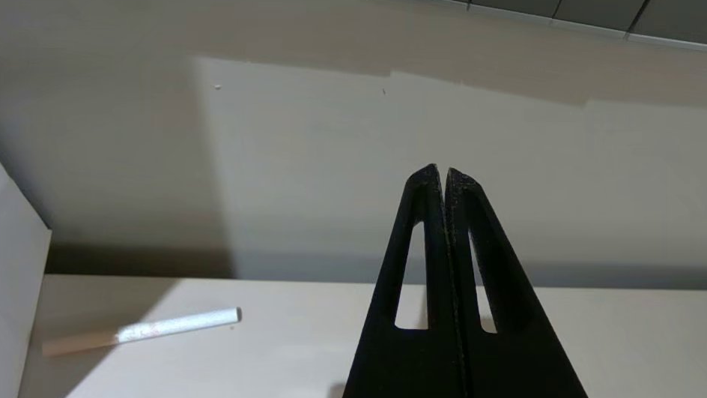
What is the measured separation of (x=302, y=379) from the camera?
0.25 m

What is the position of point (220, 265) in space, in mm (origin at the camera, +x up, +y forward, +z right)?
(-43, 322, -84)

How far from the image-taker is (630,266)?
13.55 inches

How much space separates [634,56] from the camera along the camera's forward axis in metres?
0.19

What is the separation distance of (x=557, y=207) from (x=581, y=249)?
60mm

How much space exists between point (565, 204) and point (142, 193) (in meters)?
0.23

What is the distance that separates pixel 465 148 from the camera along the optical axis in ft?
0.77

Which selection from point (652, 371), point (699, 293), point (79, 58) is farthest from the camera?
point (699, 293)

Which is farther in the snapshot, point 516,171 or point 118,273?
point 118,273

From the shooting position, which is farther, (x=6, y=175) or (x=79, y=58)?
(x=6, y=175)

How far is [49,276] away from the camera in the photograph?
0.27 meters

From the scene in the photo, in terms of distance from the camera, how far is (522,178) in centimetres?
25.6

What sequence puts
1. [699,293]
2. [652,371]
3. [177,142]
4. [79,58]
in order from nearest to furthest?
[79,58] → [177,142] → [652,371] → [699,293]

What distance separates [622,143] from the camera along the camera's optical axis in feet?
0.77

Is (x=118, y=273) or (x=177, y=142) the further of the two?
(x=118, y=273)

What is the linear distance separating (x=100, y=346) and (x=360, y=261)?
15.1cm

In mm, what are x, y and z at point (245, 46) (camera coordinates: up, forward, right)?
(57, 187, -40)

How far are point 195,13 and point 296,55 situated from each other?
1.47 inches

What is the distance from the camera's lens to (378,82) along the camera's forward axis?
201 mm

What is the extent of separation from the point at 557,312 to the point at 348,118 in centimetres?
18.2

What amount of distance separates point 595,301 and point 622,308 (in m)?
0.02

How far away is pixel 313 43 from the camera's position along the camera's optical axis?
0.610 ft

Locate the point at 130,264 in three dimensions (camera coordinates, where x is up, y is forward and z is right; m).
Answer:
(-0.041, 0.317, -0.137)
